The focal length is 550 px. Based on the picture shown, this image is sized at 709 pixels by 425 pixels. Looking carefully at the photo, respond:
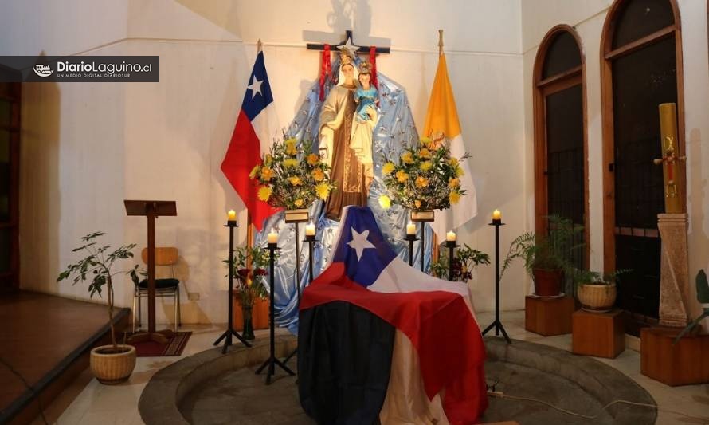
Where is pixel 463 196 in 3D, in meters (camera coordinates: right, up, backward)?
(1.18, 0.17, -6.01)

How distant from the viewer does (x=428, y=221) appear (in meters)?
5.15

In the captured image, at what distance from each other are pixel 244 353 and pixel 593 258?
10.9 ft

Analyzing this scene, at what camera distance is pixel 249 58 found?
5953mm

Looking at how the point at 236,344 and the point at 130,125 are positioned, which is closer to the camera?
the point at 236,344

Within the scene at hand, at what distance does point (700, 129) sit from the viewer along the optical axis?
403cm

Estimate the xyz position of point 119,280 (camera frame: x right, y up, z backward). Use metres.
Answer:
(-2.48, -0.71, -5.84)

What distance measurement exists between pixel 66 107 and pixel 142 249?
206 centimetres

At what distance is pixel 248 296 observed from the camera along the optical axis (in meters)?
5.04

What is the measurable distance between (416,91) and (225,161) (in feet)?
7.45

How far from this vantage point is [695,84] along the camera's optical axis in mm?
4051

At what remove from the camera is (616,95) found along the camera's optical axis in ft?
16.4

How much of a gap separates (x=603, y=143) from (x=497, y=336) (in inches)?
79.2

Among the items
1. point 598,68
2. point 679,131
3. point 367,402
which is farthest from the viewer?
point 598,68

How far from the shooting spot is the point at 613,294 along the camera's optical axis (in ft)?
14.8

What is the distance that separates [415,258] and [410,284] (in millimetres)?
2052

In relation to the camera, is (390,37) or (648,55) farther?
(390,37)

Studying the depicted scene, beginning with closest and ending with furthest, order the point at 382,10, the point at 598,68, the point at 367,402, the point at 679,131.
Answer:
1. the point at 367,402
2. the point at 679,131
3. the point at 598,68
4. the point at 382,10

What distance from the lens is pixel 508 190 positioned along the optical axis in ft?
21.0

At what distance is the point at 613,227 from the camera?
16.5ft

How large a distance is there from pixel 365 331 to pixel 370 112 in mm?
3059

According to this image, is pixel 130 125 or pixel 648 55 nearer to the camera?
pixel 648 55

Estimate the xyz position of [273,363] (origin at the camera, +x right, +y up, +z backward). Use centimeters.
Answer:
(-61, -114, -419)
